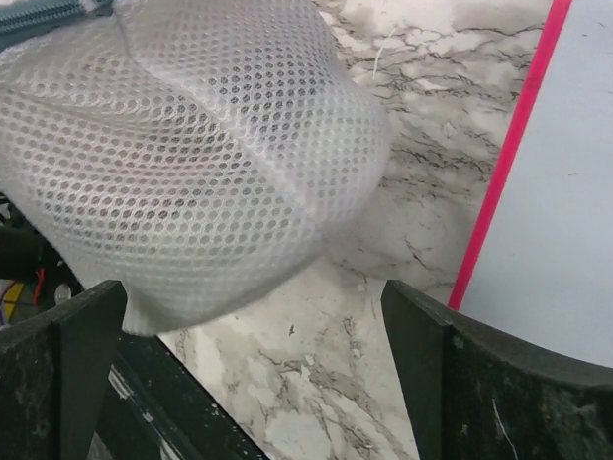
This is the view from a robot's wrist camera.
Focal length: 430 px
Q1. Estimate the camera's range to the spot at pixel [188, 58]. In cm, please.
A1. The estimated depth of the spot at pixel [188, 58] from the camera is 13.3 centimeters.

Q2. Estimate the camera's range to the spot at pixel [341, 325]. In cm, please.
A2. The estimated depth of the spot at pixel [341, 325] from the camera is 31.4 centimeters.

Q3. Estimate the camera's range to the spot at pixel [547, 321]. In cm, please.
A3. The estimated depth of the spot at pixel [547, 321] from the camera is 19.9 centimeters.

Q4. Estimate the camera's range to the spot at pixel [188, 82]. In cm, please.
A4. The estimated depth of the spot at pixel [188, 82] from the camera is 13.0 centimeters.

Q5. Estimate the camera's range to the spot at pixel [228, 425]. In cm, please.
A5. The estimated depth of the spot at pixel [228, 425] from the camera is 34.8 centimeters.

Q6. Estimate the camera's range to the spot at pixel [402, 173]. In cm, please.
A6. The estimated depth of the spot at pixel [402, 173] from the camera is 30.9 centimeters.

